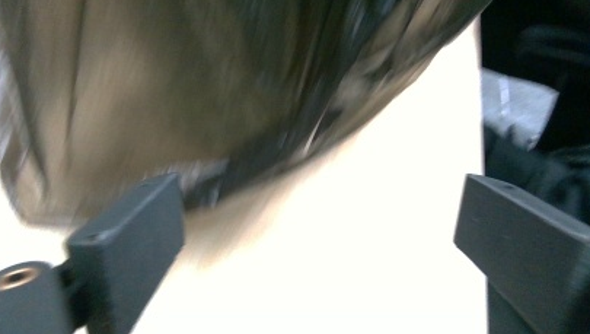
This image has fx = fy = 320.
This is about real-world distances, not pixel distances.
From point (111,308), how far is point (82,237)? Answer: 1.5 centimetres
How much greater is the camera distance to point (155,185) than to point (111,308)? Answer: 2.3 centimetres
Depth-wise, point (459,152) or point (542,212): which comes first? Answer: point (542,212)
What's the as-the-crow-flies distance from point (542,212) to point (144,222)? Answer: 8.9 centimetres
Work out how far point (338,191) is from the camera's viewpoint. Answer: 20.3 centimetres
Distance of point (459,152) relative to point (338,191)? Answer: 11.2 centimetres
